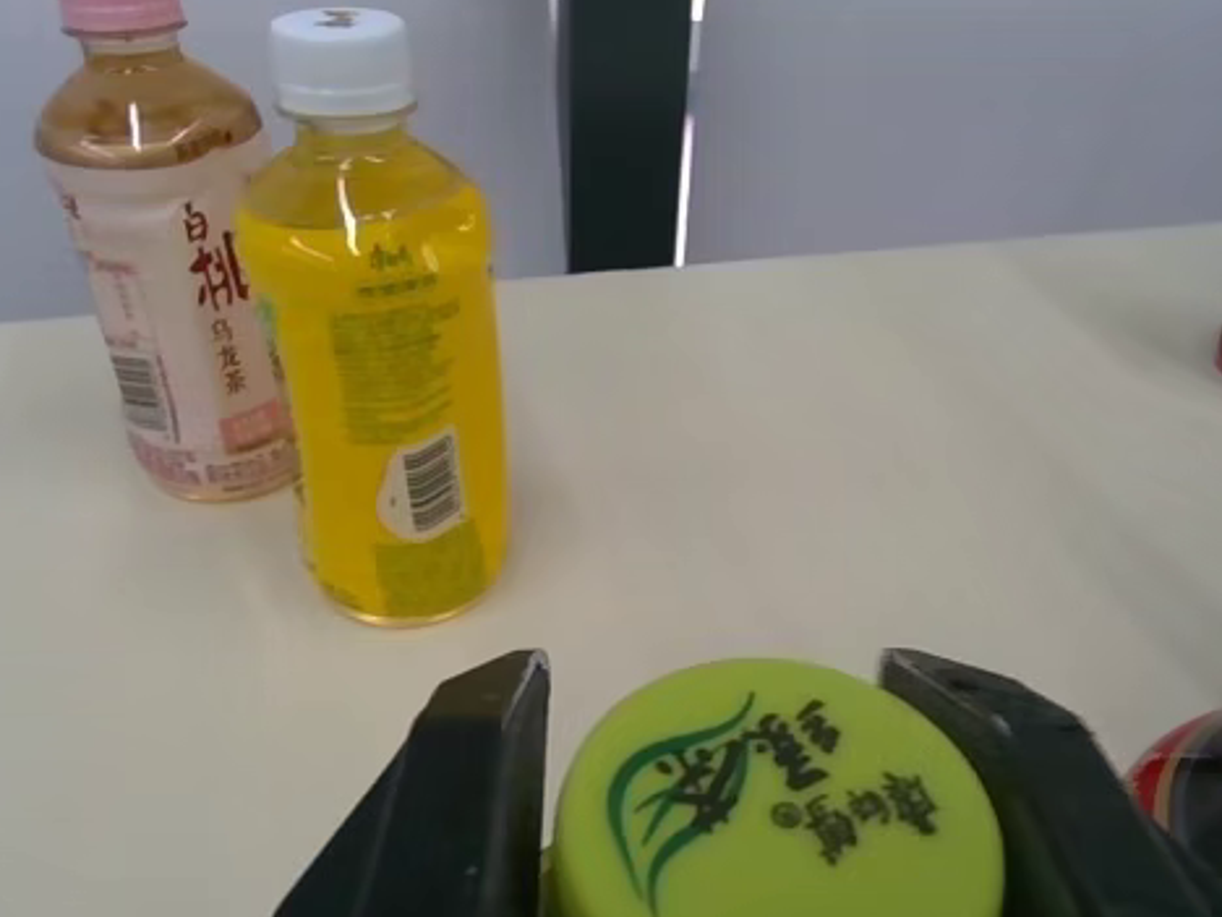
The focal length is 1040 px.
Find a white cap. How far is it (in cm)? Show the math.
Location: (340, 56)
Endpoints: (272, 62), (411, 62)
Size in pixels = 411 − 272 = 139 px
Physical size ≈ 3.0 cm
Depth = focal length × physical size / size in pixels = 1040 × 3.0 / 139 = 22.4 cm
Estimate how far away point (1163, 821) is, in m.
0.12
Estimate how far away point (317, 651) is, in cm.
30.0
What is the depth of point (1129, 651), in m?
0.31
